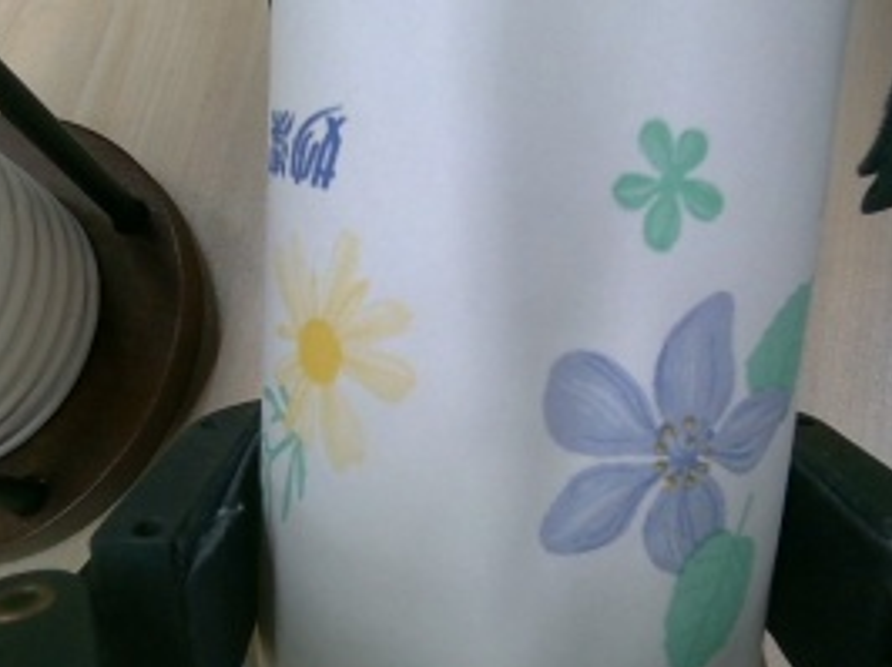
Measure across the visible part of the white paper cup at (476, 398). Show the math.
Actual size ≈ 4.5 cm
Edge pixels: (267, 393), (793, 408)
Apparent size = √((793 − 267)² + (408 − 393)²) = 526 px
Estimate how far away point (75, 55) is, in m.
0.194
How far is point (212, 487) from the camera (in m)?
0.072
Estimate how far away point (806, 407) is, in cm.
14.7
